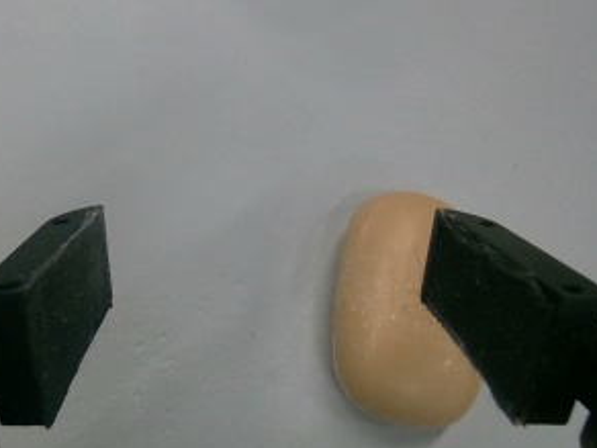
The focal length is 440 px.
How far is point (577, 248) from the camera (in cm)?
20.5
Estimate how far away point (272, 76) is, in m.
0.228
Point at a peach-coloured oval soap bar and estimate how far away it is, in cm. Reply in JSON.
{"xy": [409, 379], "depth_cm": 15.1}
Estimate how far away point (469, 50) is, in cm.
24.8
